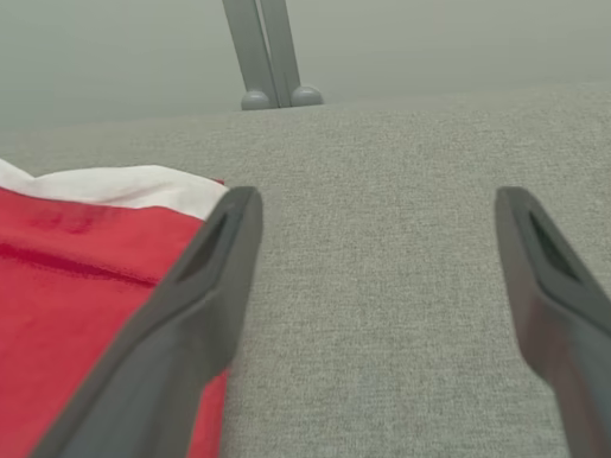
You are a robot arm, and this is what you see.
point (586,424) observed depth (inches): 3
distance camera to point (502,415) (inches): 9
which nearer point (263,425) or point (260,317): point (263,425)
depth reading for point (393,265) (inches): 12
point (263,425) → point (393,265) length (inches): 4
distance from point (502,415) to point (478,96) (inches): 11
viewer distance to point (478,96) (inches): 17
